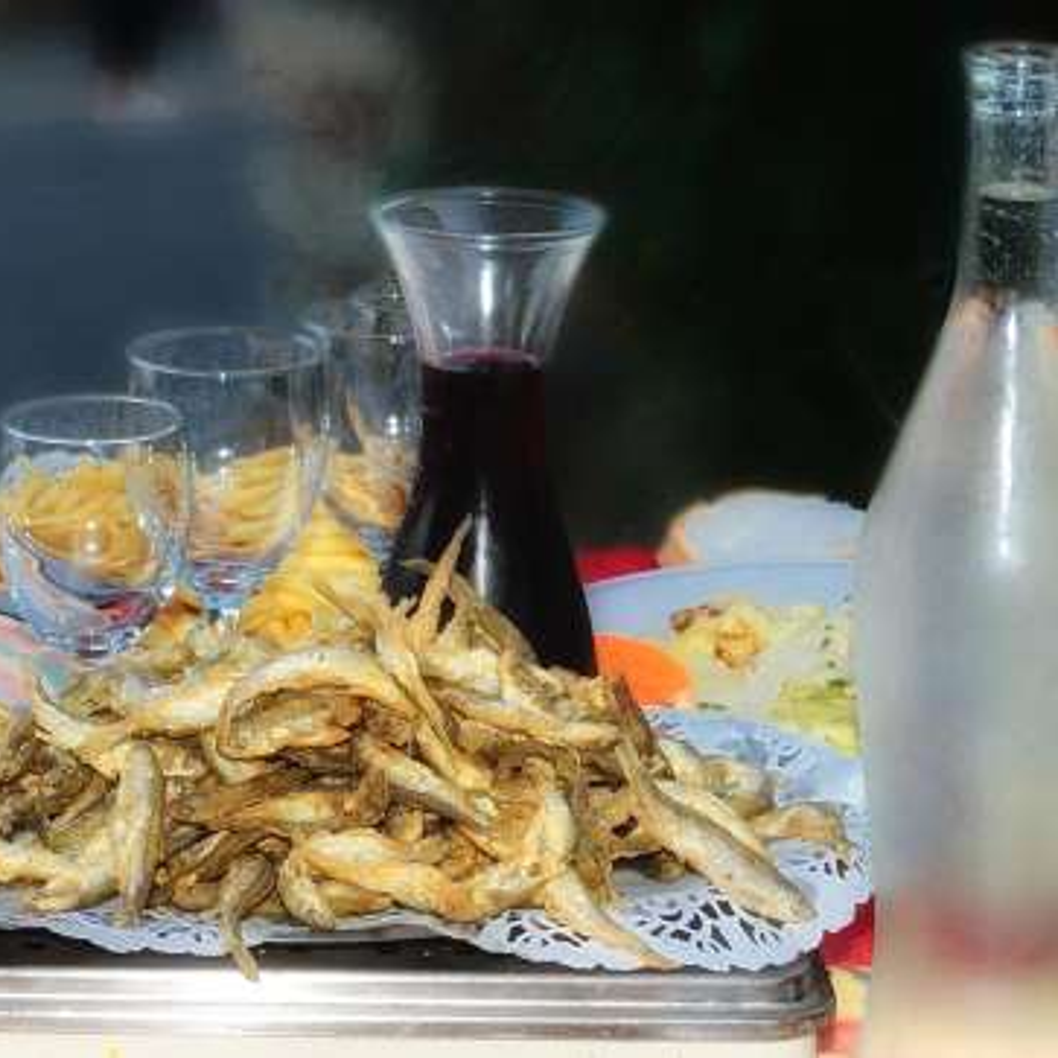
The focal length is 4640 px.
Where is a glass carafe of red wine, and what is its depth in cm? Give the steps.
Pixel: (491, 397)
Edge pixels: (473, 187), (543, 660)
Size in the image = √((543 − 473)² + (660 − 187)²) = 478 px
True size ≈ 17.5 cm
Depth = focal length × true size / size in the image = 4640 × 17.5 / 478 = 169.9 cm
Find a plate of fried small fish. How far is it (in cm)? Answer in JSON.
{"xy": [357, 800], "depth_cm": 150.8}
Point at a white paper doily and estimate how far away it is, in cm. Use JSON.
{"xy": [529, 931], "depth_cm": 148.5}
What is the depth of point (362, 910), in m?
1.488
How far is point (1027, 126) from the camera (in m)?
1.454
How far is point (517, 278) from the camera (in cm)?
166.9
